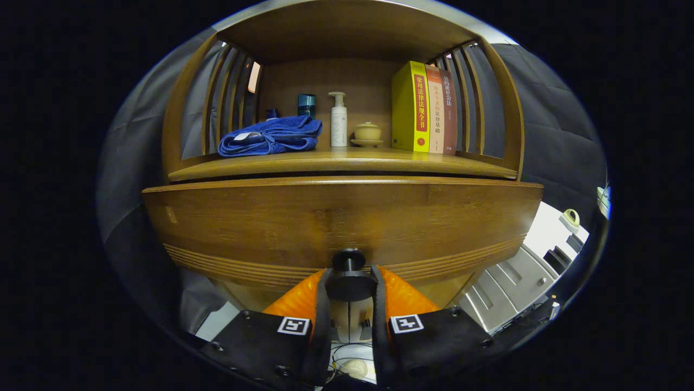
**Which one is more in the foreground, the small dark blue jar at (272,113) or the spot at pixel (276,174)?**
The spot at pixel (276,174).

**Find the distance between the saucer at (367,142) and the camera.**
456 millimetres.

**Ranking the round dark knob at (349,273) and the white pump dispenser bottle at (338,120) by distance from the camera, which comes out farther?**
The white pump dispenser bottle.

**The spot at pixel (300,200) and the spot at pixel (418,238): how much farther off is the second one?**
23 millimetres.

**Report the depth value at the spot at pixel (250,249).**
137 millimetres.

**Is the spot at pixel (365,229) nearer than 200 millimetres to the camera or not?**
Yes.

